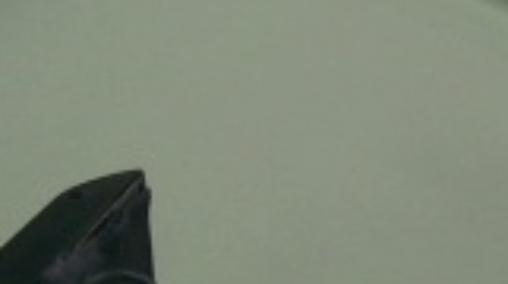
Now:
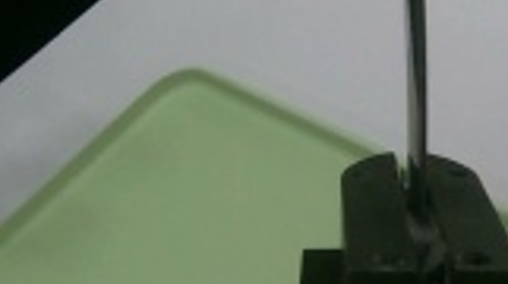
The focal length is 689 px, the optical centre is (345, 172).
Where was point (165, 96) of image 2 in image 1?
out of view
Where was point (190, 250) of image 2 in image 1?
[136, 29]
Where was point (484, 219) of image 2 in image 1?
on the gripper
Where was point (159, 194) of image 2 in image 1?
out of view
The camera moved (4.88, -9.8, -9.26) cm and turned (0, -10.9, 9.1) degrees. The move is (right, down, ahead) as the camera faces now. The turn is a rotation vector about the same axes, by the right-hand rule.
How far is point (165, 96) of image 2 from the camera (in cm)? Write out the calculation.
Same point in image 1: out of view, so can't triangulate
Estimated depth: about 51.2 cm
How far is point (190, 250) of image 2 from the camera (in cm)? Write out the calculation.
Same point in image 1: (136, 29)
Lens distortion: small
Corrected for the turn = (136, 29) rotated by (0, 10.9, -9.1) degrees = (254, 58)
Shift in y = 58 - 250 = -192 px
Pixels from centre = 58 - 172 = -114 px
Depth = (focal length * move down - pixels from centre * move ahead) / shift = (689 * (-9.8) - (-114) * (-9.26)) / (-192) = (-6752.2 - 1055.64) / (-192) = -7807.84 / (-192) = 40.7 cm
